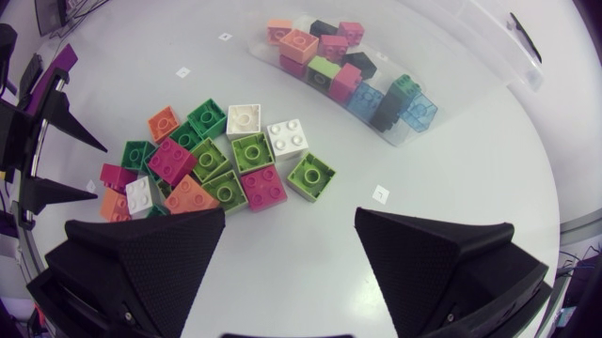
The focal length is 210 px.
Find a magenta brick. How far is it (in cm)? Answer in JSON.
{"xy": [261, 183], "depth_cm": 17.8}
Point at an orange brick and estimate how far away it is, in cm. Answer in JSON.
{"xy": [189, 198], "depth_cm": 14.7}
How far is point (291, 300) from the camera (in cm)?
16.2
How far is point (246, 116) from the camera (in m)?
0.20
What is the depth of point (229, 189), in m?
0.17
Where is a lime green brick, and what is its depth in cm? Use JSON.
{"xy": [312, 174], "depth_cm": 18.9}
